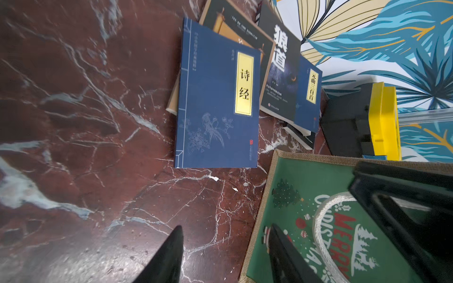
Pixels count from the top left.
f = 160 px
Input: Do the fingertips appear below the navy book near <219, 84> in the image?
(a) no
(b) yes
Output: b
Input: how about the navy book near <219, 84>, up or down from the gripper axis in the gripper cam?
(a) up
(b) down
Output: a
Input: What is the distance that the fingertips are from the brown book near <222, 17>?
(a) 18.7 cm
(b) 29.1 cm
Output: b
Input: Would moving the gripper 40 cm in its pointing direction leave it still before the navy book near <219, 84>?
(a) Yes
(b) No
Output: b
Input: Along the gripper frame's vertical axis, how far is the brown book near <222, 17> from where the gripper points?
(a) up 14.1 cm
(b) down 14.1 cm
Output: a
